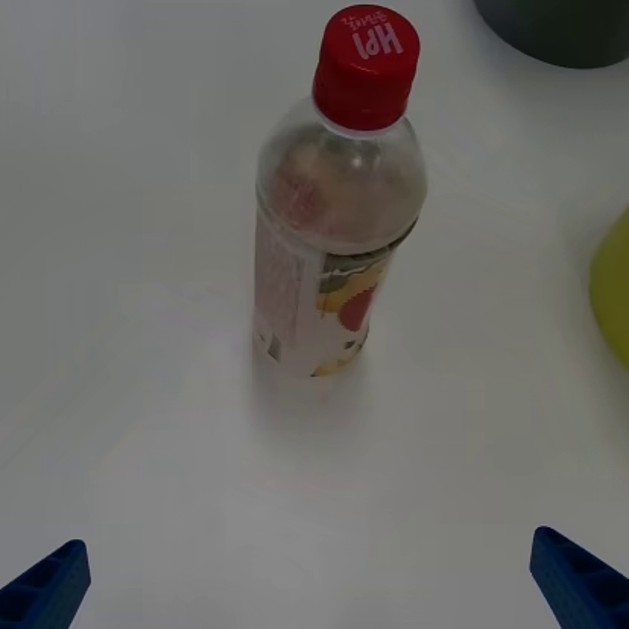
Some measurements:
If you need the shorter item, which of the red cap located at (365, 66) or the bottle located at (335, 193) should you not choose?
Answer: the bottle
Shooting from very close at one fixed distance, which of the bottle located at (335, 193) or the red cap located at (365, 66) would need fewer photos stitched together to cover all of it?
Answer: the red cap
